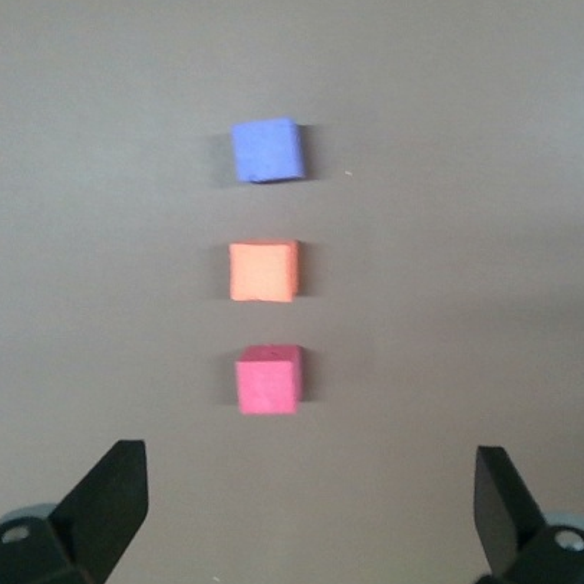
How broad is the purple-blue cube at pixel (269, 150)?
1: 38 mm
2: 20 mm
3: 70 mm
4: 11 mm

3

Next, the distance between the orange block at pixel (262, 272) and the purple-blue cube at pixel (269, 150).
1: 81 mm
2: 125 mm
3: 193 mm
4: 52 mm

2

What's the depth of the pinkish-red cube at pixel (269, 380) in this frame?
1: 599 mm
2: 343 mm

1

